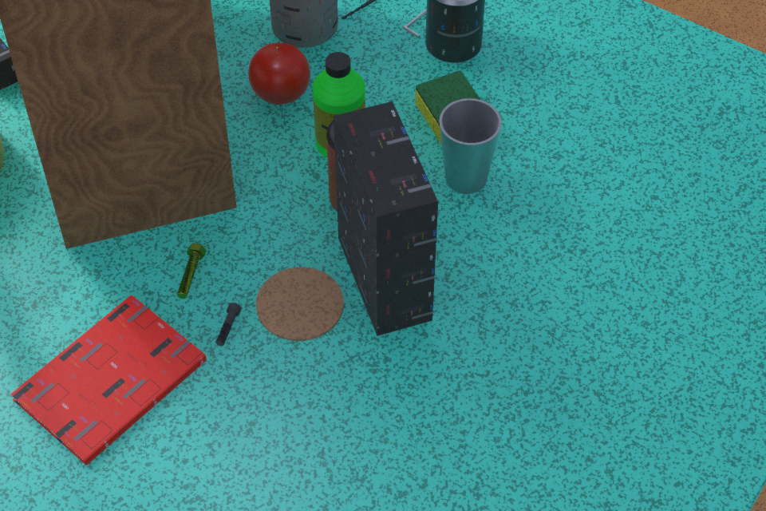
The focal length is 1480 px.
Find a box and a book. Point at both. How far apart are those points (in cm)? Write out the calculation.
Box: pixel (385, 217), depth ≈ 150.4 cm
Book: pixel (108, 378), depth ≈ 162.7 cm
Offset in the image plane ≈ 35.0 cm
Depth offset = 162.7 − 150.4 = 12.3 cm
Straight-line distance = √(offset in the image plane² + depth offset²) = √(35.0² + 12.3²) = 37.1 cm
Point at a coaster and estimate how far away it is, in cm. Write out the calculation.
Position in the image: (299, 303)
Opposite edges: (256, 303), (343, 303)
Span in pixels = 343 − 256 = 87 px
Physical span ≈ 10.0 cm
Distance from the camera = focal length × physical span ÷ span in pixels = 1480 × 10.0 ÷ 87 = 170.1 cm
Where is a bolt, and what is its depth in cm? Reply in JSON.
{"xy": [228, 322], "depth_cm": 167.1}
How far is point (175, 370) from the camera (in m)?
1.63
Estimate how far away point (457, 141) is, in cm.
171.1
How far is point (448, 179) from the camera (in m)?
1.79
